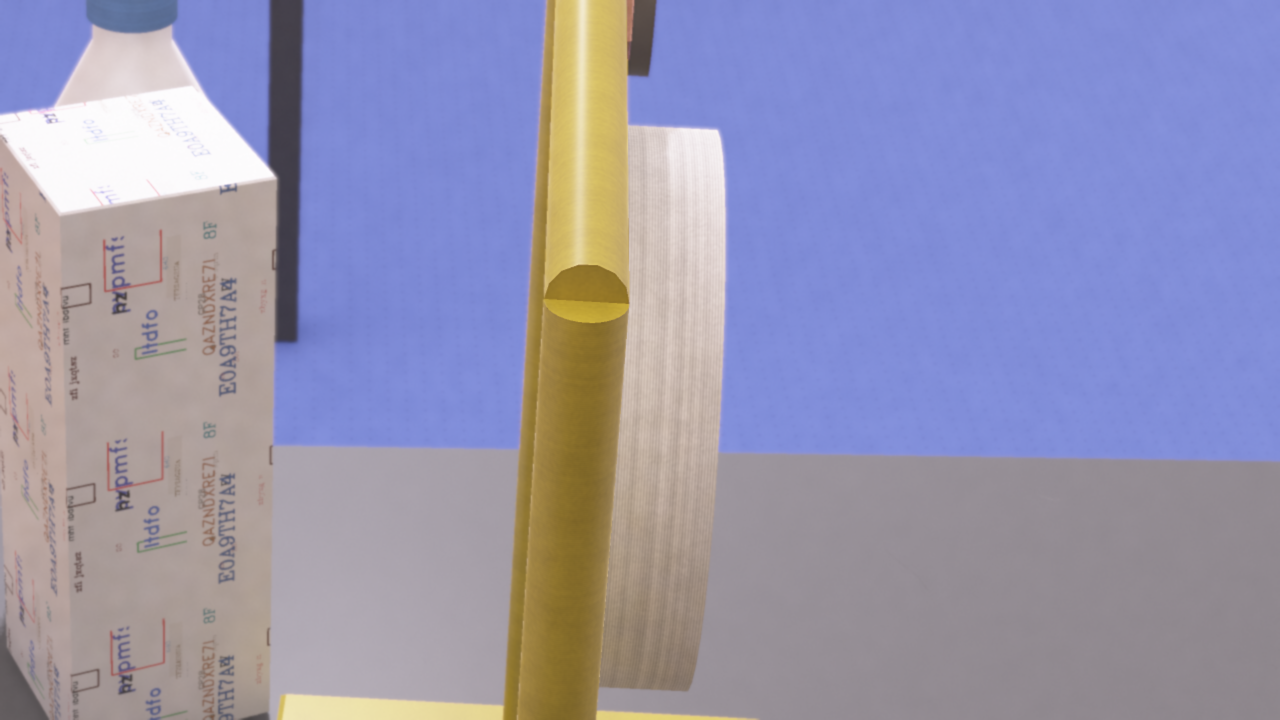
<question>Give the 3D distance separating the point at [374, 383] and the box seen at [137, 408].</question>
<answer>2.11 meters</answer>
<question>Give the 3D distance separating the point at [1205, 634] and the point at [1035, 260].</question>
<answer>2.29 meters</answer>
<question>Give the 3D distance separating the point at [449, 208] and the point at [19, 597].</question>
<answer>2.38 meters</answer>
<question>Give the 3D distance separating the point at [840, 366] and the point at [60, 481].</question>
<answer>2.23 meters</answer>
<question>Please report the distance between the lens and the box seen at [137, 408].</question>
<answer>0.95 meters</answer>
